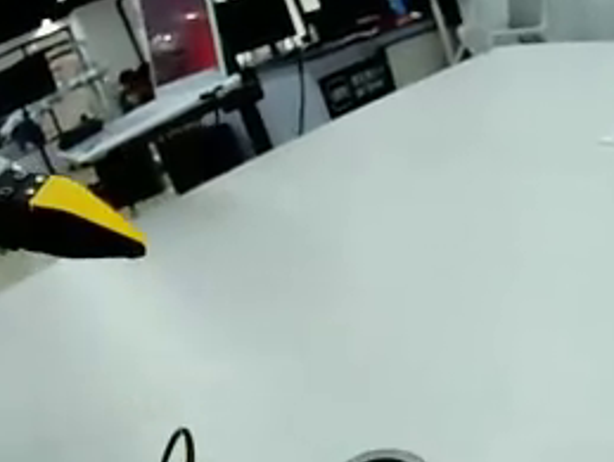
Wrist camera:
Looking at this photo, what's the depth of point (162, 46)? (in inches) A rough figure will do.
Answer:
roughly 33 in
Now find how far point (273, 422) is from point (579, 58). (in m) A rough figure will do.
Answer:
roughly 0.85 m
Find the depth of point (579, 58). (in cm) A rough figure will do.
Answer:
roughly 77 cm
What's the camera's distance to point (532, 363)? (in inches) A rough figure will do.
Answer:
roughly 9 in
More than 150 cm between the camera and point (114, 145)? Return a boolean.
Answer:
false
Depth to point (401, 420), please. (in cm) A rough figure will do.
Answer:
roughly 21 cm
